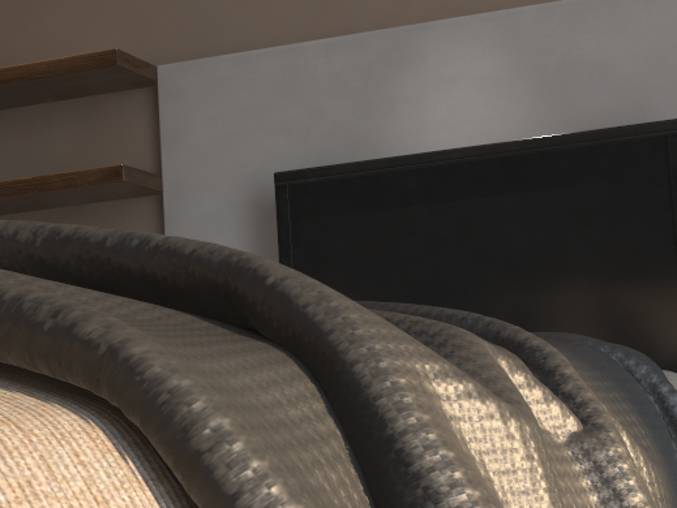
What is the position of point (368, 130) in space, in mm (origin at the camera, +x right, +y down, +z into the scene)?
(86, -341, 3213)

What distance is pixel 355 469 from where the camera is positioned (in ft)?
1.39

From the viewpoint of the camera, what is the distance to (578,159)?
2.82 metres

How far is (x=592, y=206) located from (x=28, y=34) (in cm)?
191

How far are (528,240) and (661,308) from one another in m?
0.38

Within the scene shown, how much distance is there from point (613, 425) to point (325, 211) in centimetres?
252

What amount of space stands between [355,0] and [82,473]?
3.07 metres

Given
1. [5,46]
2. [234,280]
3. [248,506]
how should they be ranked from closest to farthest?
[248,506], [234,280], [5,46]

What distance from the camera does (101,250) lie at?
1.70ft

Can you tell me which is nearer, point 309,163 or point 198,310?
point 198,310

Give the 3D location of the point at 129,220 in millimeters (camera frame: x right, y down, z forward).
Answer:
(-603, -97, 3536)

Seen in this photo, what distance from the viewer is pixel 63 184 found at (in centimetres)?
336

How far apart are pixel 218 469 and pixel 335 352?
0.10 metres

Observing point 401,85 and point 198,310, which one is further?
point 401,85

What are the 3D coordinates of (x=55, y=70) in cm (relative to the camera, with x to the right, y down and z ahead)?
(-78, -51, 340)

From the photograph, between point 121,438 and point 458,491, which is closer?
point 121,438

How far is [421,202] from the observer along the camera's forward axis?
298 centimetres

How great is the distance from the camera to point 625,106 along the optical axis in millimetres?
2929

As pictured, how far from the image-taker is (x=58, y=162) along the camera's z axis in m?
3.66

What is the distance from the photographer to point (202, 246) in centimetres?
50

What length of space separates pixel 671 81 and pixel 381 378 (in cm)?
263

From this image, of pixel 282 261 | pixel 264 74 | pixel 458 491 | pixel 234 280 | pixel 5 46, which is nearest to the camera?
pixel 458 491

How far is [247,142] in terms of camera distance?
336 centimetres
